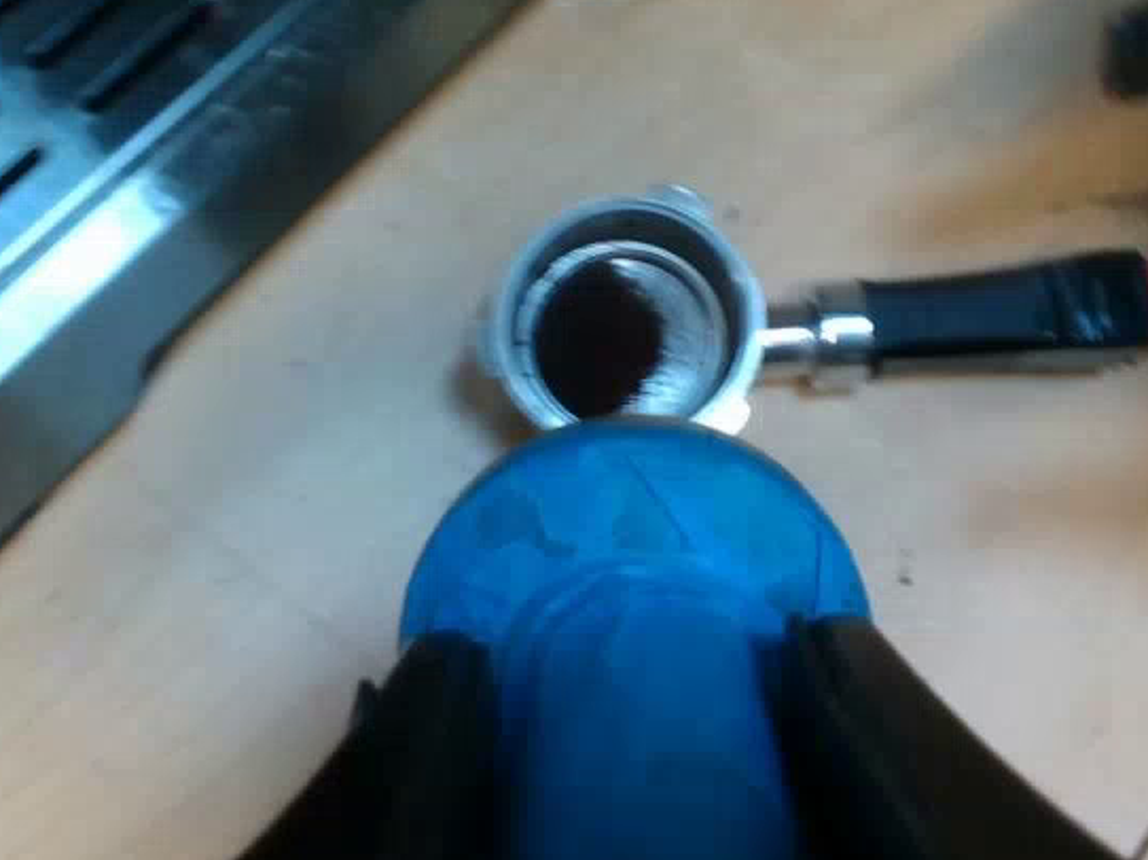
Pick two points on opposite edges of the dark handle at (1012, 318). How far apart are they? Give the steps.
True size: about 2.1 cm
Edge pixels: (1006, 270), (1017, 355)
Apparent size = sqrt((1017 - 1006)^2 + (355 - 270)^2) = 86 px
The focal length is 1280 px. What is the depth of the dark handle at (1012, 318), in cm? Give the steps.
Distance from the camera = focal length * true size / apparent size = 1280 * 2.1 / 86 = 31.3 cm
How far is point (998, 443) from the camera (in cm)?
33.0
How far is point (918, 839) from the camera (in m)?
0.081
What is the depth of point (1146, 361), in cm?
34.1
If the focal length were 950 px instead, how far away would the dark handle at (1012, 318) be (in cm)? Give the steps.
Distance from the camera = focal length * true size / apparent size = 950 * 2.1 / 86 = 23.2 cm
